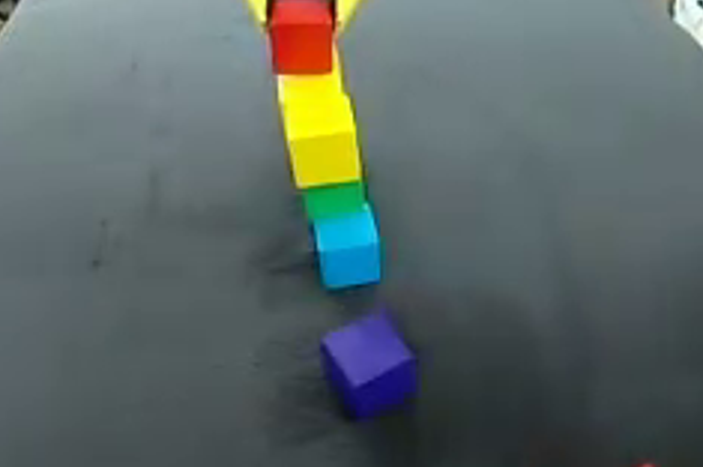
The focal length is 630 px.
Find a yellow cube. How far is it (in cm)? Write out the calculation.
Location: (318, 121)
Endpoints: (314, 95), (329, 184)
Span in pixels = √((329 - 314)² + (184 - 95)²) = 90 px
Actual span ≈ 4.3 cm
Distance = focal length × actual span / span in pixels = 630 × 4.3 / 90 = 30.1 cm
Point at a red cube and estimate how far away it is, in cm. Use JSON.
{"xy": [300, 16], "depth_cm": 28.1}
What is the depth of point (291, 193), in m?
0.381
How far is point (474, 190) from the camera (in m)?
0.360
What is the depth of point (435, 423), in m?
0.275
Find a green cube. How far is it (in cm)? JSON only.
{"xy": [327, 202], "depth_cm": 31.0}
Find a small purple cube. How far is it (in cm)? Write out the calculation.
Location: (366, 357)
Endpoints: (350, 325), (391, 408)
Span in pixels = √((391 - 350)² + (408 - 325)²) = 93 px
Actual span ≈ 4.2 cm
Distance = focal length × actual span / span in pixels = 630 × 4.2 / 93 = 28.5 cm
